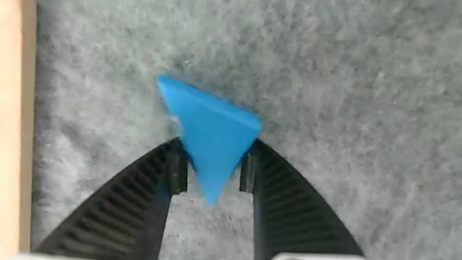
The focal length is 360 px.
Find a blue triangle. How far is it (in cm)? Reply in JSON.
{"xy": [209, 129], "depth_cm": 10.9}
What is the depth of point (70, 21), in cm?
10.5
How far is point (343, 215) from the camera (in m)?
0.130
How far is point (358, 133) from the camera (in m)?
0.118
